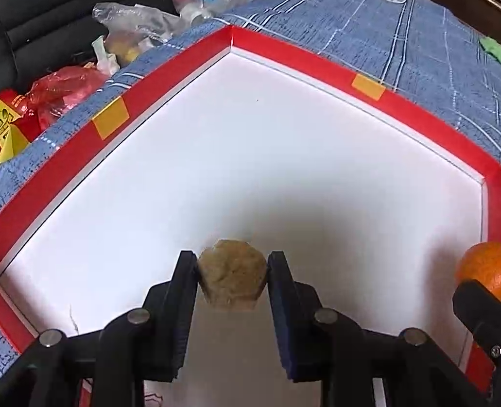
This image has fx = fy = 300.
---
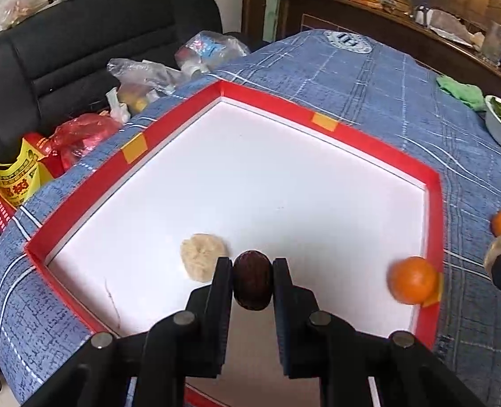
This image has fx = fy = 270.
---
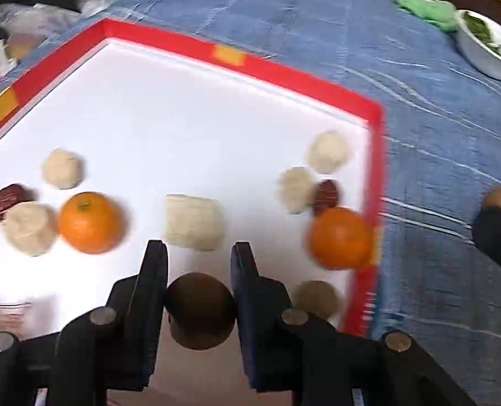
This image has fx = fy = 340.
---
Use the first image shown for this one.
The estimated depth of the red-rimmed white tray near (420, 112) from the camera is 7.6 inches.
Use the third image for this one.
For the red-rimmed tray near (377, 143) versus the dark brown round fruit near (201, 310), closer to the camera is the dark brown round fruit.
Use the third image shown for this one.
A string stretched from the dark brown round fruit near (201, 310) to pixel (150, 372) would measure 1.3 inches.
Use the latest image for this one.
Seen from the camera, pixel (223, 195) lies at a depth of 8.1 inches.
